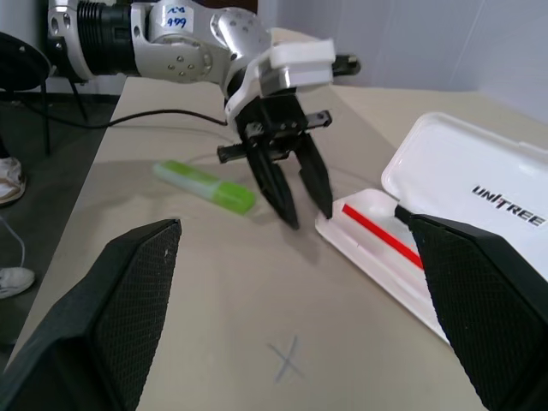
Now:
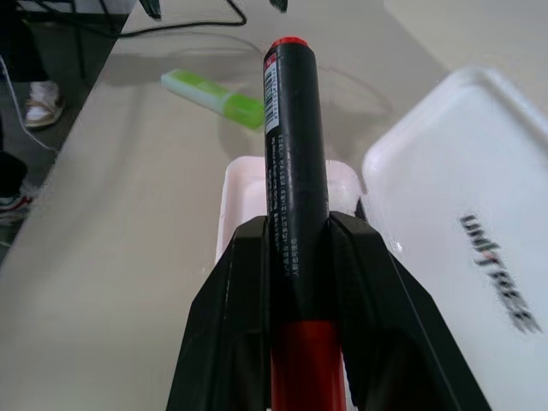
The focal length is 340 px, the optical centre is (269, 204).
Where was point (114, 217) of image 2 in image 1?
hidden
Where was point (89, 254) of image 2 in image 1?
hidden
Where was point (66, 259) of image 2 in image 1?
hidden
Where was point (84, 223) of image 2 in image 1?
hidden
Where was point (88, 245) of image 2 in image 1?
hidden
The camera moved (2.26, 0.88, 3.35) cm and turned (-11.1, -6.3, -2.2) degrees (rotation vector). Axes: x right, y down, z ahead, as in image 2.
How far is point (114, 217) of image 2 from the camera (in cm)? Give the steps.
Match in image 1: hidden, so can't triangulate
Estimated depth ≈ 22.0 cm
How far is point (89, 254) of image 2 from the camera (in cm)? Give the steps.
Match in image 1: hidden, so can't triangulate
Estimated depth ≈ 19.9 cm
